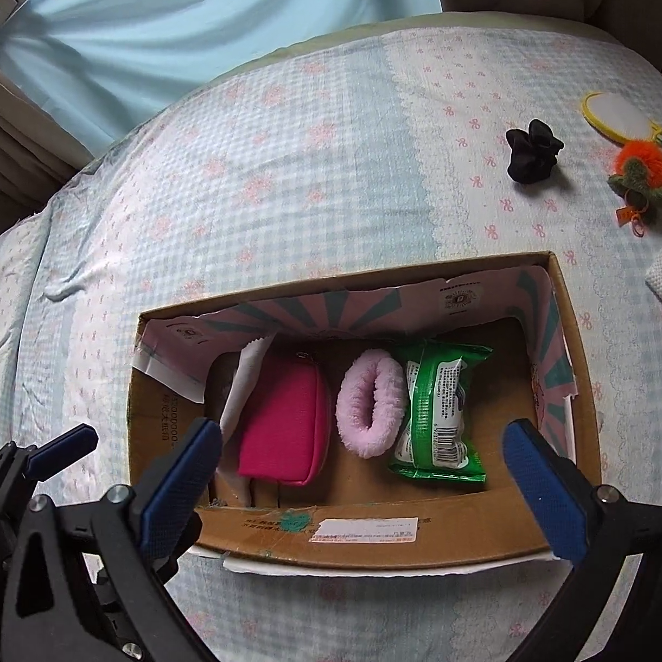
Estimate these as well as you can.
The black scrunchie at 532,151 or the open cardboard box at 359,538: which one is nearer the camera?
The open cardboard box
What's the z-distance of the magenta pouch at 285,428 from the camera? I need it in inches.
9.4 in
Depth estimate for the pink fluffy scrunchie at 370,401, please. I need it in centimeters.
23.2 cm
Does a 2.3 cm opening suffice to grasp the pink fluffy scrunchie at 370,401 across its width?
No
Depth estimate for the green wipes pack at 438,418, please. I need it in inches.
8.3 in
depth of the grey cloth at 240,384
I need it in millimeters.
228 mm
